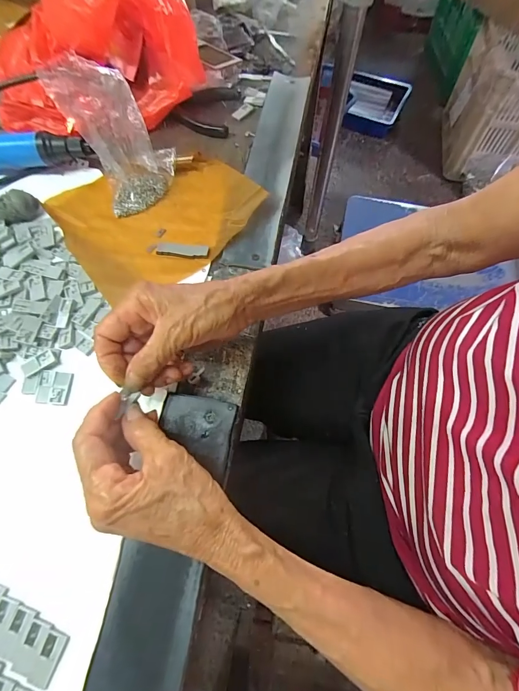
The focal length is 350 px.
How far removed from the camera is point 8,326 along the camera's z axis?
31.0 cm

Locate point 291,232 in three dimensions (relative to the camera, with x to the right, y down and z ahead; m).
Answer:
(0.108, -0.382, 1.183)

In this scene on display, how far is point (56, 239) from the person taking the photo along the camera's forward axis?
1.203 ft

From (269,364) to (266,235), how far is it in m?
0.19

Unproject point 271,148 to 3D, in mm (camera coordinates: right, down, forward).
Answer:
(15, -239, 425)

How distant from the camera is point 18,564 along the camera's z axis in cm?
24.3

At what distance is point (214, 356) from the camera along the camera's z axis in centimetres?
31.4

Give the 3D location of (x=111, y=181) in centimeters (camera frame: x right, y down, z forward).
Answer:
(-16.7, -18.5, 39.6)

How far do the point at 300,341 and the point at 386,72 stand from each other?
1.99 m

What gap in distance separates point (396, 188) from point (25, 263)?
1.45 metres

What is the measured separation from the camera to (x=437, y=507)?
0.24m

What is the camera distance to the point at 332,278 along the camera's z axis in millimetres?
296

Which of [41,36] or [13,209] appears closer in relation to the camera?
[13,209]

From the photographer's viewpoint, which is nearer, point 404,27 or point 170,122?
point 170,122

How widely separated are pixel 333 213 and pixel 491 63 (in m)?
0.65

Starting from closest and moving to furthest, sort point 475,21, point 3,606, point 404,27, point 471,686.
point 471,686 → point 3,606 → point 475,21 → point 404,27

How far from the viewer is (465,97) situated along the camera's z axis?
137.4 cm

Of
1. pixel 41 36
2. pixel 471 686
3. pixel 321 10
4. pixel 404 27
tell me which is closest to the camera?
pixel 471 686

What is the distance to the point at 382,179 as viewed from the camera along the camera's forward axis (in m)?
1.42

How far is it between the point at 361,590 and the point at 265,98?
0.55 meters

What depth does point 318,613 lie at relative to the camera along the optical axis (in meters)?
0.20

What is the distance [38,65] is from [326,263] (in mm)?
480

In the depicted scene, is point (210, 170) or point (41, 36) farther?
point (41, 36)
